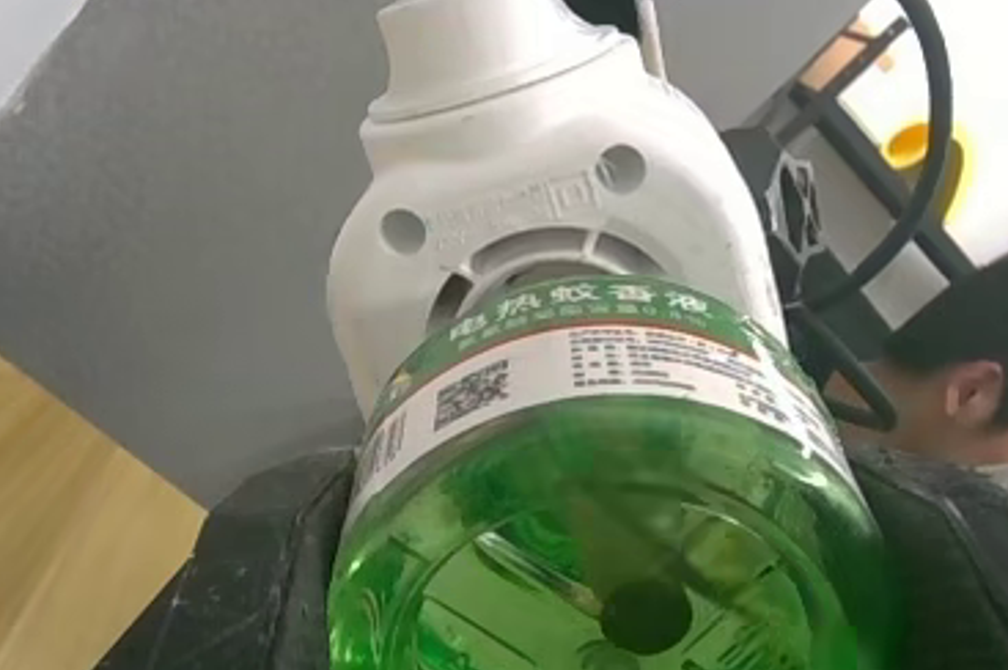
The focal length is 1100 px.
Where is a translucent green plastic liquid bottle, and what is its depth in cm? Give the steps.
Pixel: (611, 597)
Edge pixels: (337, 576), (883, 554)
Size in pixels = √((883 − 337)² + (576 − 554)²) = 546 px
True size ≈ 3.9 cm
Distance = focal length × true size ÷ size in pixels = 1100 × 3.9 ÷ 546 = 7.9 cm
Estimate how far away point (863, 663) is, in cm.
8.1
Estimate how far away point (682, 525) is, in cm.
7.8
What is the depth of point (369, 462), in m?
0.088
